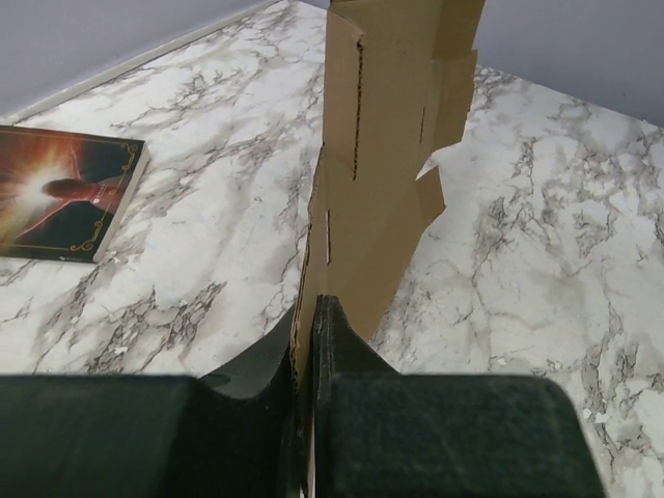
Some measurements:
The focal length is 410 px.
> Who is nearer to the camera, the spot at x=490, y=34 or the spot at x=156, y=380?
The spot at x=156, y=380
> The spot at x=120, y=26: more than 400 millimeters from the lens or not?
Yes
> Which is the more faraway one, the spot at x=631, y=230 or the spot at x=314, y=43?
The spot at x=314, y=43
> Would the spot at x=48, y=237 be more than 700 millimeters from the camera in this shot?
No
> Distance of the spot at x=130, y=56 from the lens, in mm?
Roughly 565 millimeters
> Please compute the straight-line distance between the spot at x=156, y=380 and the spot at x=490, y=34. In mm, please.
Roughly 758 millimeters
